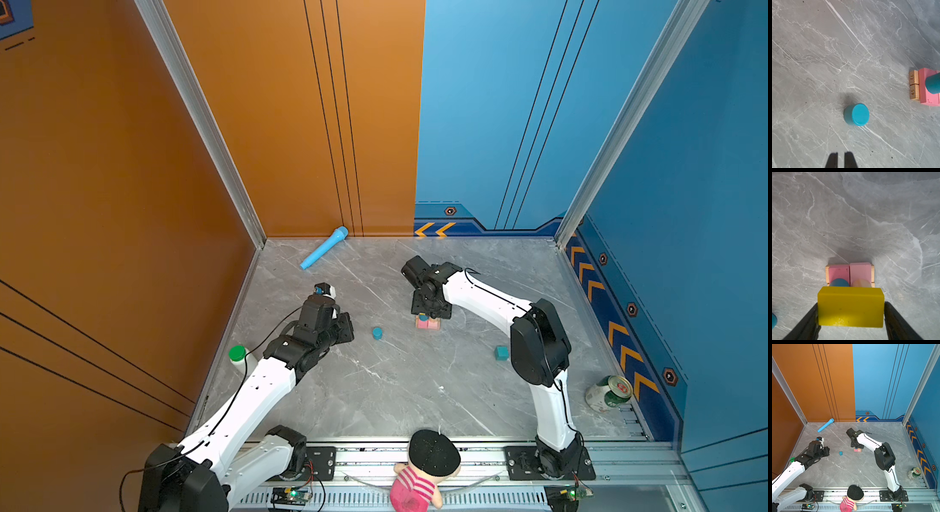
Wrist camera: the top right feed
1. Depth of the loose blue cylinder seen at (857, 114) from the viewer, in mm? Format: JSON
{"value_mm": 232}
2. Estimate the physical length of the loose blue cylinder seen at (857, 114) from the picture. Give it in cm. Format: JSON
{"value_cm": 4}
